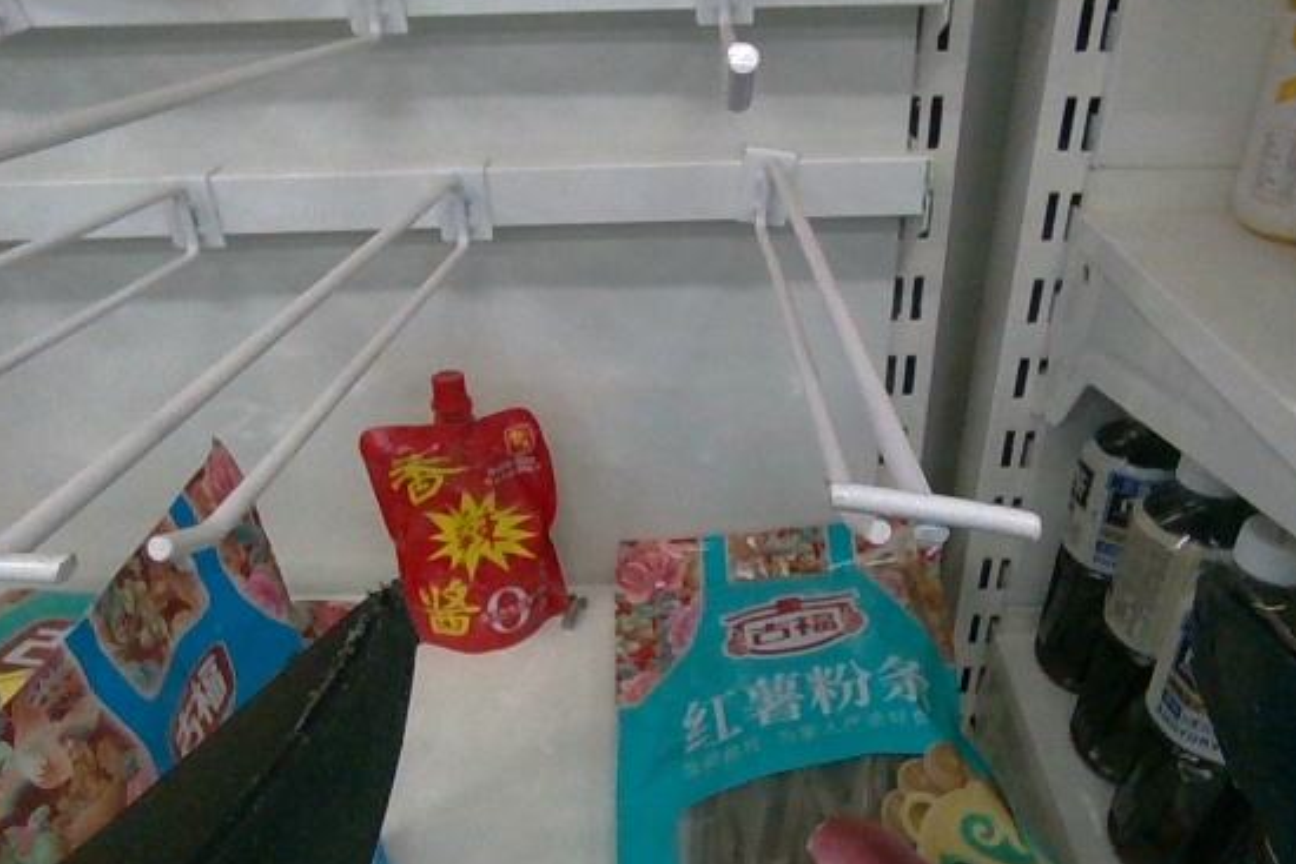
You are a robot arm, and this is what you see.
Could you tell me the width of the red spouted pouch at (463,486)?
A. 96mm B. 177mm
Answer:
A
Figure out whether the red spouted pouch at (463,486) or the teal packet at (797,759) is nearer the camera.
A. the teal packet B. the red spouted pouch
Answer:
A
